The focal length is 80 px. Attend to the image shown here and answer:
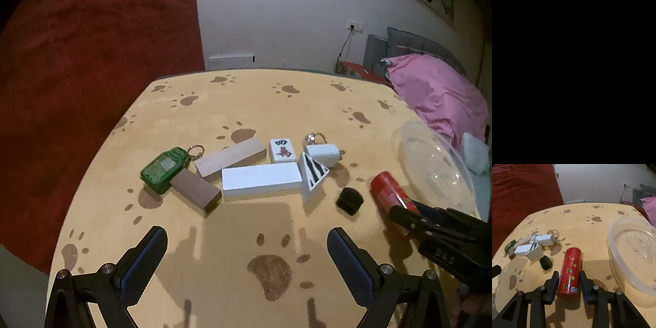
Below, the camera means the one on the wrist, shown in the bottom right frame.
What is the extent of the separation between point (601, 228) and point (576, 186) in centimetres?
152.0

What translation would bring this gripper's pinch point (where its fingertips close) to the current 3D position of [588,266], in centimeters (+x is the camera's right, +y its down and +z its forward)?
(3.4, -0.8, 2.1)

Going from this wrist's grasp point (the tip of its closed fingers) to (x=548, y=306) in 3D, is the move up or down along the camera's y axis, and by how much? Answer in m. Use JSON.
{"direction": "down", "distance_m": 0.057}

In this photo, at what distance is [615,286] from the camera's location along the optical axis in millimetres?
108

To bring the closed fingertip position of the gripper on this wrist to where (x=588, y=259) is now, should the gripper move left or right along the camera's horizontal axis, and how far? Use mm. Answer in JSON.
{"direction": "right", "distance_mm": 35}

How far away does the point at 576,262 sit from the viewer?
0.122m

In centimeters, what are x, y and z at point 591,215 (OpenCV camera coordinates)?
(7.1, -12.4, 29.1)

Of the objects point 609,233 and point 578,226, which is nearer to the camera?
point 609,233

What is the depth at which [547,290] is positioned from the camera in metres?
0.070

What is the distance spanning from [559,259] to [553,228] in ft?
0.470

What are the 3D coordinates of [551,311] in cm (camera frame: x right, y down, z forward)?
(-3.8, 11.2, 9.4)

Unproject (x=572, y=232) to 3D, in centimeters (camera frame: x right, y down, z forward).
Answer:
(-0.6, -4.0, 23.0)

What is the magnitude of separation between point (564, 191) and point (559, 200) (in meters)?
0.290

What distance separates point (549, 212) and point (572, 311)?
1.550 feet

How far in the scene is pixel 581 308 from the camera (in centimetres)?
9.4

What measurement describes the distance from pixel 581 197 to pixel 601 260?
1.627 meters

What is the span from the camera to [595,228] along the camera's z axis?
22.6cm

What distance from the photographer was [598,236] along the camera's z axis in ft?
0.660

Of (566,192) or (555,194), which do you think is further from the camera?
(566,192)

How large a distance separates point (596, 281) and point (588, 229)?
0.504ft

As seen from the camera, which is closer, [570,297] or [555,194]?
[570,297]

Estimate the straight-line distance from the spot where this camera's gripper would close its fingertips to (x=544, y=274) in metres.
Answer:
0.064

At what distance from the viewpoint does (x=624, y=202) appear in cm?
109.1

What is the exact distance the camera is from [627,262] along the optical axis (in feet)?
0.439

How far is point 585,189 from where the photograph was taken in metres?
1.252

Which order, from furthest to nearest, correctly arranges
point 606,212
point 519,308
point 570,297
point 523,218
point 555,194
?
point 555,194 > point 523,218 > point 606,212 > point 570,297 > point 519,308

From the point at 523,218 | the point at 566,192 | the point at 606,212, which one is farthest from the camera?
the point at 566,192
